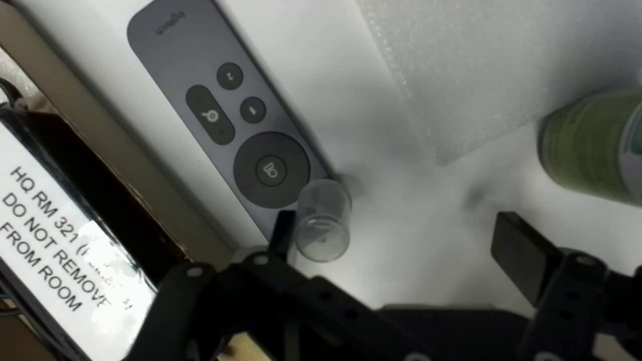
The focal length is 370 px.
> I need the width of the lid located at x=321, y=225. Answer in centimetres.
2.1 centimetres
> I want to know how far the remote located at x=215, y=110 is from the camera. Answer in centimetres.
Maybe 18.1 centimetres.
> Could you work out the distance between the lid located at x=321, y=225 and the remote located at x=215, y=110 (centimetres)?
approx 8.3 centimetres
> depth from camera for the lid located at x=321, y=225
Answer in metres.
Looks like 0.144 metres.
